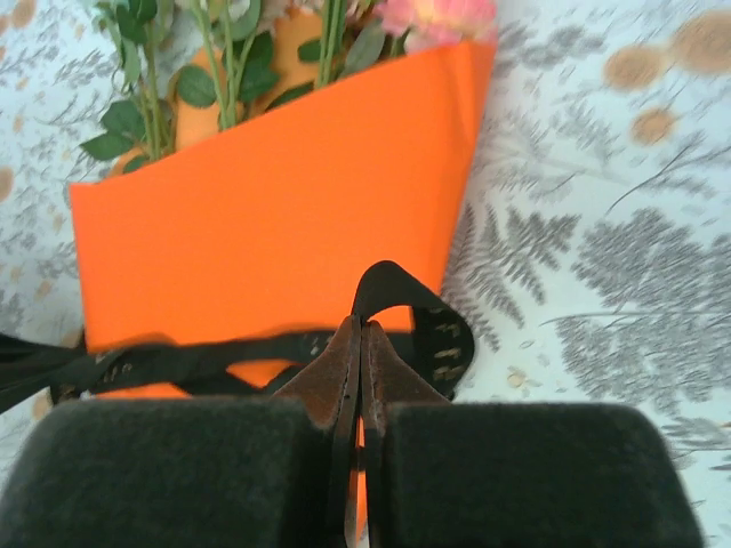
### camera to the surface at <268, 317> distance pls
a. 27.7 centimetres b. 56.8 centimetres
a. 27.7 centimetres

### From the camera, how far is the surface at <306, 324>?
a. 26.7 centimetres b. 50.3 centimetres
a. 26.7 centimetres

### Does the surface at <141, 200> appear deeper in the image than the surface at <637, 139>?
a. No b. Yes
b. Yes

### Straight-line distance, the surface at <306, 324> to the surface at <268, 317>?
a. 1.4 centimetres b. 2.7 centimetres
b. 2.7 centimetres

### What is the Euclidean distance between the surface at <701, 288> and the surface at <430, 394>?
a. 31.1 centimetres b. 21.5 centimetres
b. 21.5 centimetres

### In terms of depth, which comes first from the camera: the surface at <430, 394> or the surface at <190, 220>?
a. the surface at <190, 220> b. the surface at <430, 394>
b. the surface at <430, 394>

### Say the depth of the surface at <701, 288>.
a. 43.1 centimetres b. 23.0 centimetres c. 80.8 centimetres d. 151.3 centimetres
b. 23.0 centimetres

